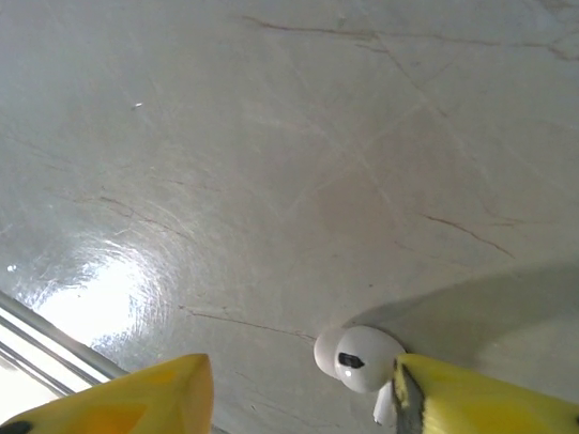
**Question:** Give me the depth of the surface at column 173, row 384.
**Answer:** I'd estimate 3.0 in.

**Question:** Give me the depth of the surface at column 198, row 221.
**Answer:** I'd estimate 4.5 in.

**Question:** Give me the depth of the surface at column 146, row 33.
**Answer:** I'd estimate 3.7 in.

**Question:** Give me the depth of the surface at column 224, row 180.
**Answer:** I'd estimate 4.1 in.

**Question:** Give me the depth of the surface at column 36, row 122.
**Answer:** I'd estimate 5.0 in.

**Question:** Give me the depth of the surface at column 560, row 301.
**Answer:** I'd estimate 3.1 in.

